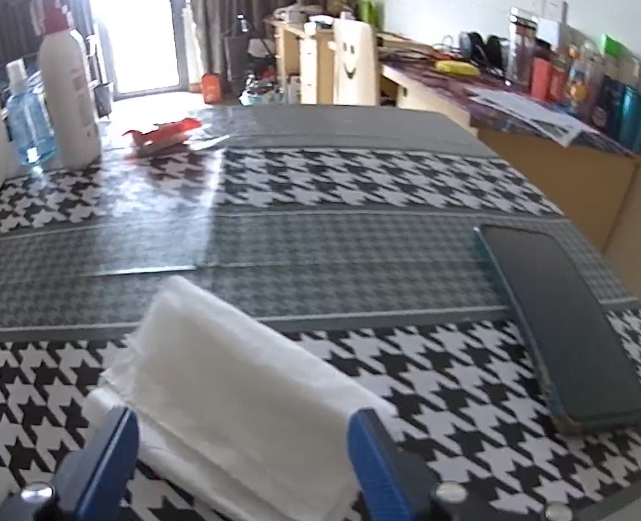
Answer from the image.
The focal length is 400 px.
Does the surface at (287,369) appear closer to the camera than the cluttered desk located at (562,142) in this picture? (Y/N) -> Y
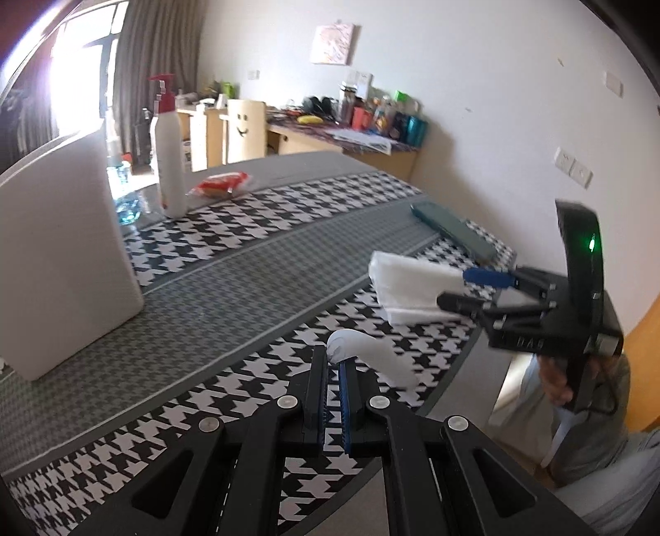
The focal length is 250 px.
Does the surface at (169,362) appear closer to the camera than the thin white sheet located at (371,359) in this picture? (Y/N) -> N
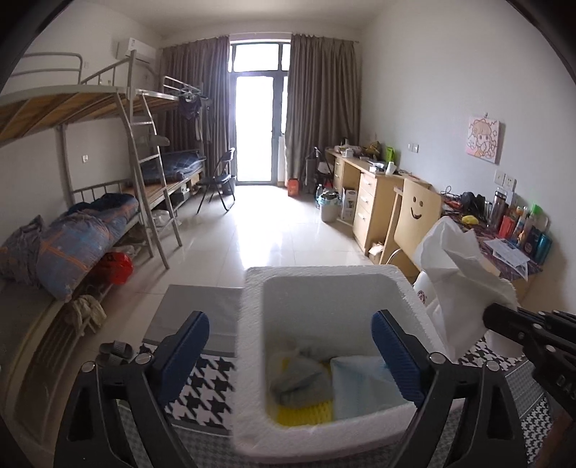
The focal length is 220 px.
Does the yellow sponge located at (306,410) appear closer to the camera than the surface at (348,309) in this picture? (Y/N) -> Y
